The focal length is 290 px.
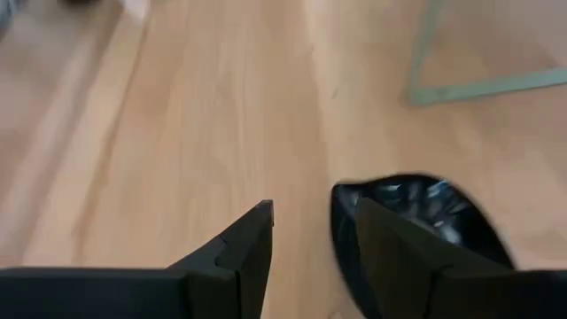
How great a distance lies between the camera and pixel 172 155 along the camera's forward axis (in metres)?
0.243

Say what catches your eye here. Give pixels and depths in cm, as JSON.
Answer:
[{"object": "plate", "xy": [434, 208], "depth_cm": 16.1}]

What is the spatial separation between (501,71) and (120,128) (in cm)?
33.6

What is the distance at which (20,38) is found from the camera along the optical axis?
39.2 cm

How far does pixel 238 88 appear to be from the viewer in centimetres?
27.1

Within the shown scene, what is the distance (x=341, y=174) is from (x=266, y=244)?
5.20 inches

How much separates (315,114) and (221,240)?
0.602ft

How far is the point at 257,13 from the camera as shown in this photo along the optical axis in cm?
32.8

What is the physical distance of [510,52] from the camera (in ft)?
0.782

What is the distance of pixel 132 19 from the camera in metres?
0.369

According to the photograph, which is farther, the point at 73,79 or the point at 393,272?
the point at 73,79

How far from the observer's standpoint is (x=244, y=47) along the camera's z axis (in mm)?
300

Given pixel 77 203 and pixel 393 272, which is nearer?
pixel 393 272

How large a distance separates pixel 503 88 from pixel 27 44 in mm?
548

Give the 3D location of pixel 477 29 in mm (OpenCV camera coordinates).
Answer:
(175, -120, 258)

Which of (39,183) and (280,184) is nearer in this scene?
(280,184)

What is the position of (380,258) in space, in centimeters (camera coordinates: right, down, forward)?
(2.8, 2.8, 8.4)

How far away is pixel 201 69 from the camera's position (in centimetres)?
29.4
